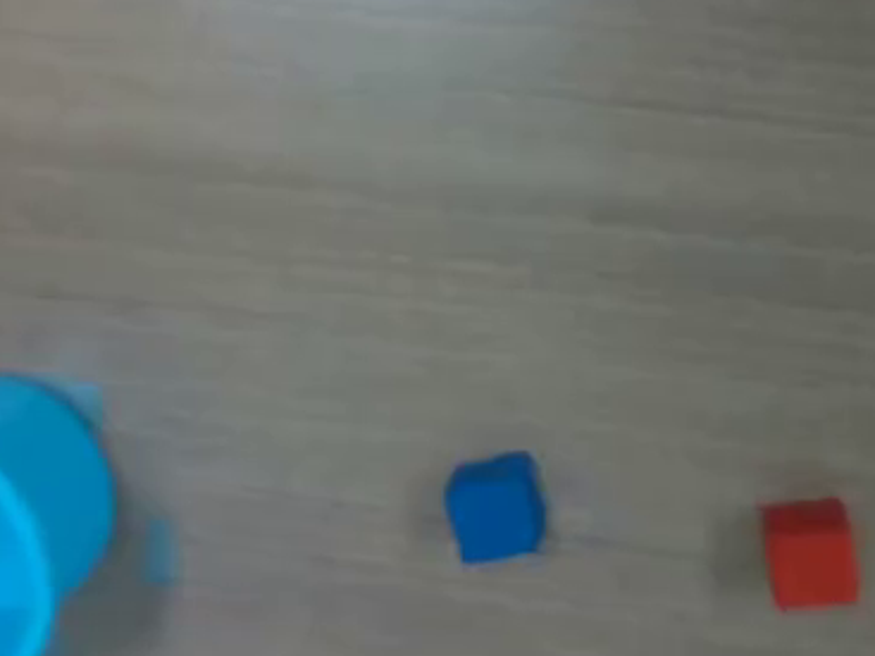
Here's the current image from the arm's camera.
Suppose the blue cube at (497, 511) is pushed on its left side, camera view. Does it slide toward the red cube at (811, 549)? yes
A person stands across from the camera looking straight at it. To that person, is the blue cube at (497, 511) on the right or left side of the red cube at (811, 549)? right
